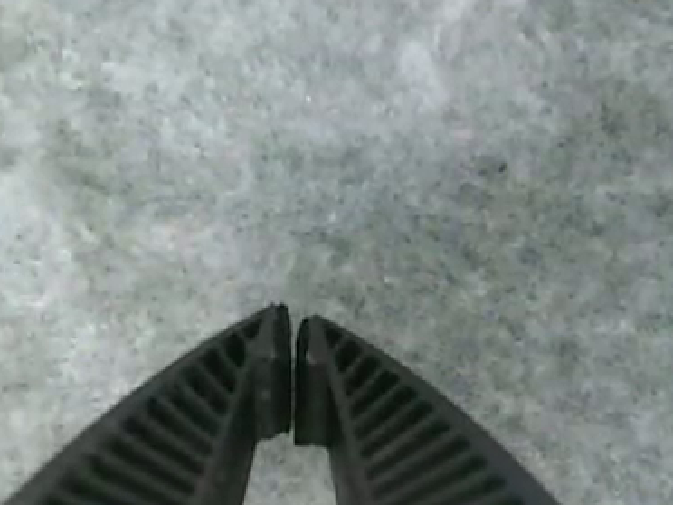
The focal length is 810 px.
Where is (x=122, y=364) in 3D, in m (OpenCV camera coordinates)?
(-0.036, 0.019, 0.140)

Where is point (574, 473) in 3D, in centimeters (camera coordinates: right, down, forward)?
(4.3, 4.0, 14.8)

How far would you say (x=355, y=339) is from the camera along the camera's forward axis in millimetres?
121

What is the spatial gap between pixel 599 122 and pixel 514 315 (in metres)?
0.04

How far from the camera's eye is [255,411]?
4.64 inches

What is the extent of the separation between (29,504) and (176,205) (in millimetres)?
61

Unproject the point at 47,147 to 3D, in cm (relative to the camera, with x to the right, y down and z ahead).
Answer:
(-4.8, -1.7, 13.6)

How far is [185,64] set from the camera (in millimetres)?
137

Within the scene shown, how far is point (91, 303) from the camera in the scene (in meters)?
0.14

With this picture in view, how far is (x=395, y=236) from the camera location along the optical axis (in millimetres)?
142

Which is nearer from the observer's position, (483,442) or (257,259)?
(483,442)

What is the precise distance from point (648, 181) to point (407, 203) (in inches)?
1.72

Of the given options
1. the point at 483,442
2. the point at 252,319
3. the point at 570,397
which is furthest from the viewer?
the point at 570,397

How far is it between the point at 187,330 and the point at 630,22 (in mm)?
94

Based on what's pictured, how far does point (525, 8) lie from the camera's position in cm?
14.0

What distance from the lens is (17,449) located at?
140 mm

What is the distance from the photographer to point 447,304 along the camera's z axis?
0.14 m

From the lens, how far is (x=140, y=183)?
13.8 cm

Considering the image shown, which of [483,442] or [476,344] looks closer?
[483,442]

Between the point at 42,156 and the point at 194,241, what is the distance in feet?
0.09

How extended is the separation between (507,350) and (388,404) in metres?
0.04

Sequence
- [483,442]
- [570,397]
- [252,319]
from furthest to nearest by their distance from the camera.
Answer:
[570,397]
[252,319]
[483,442]
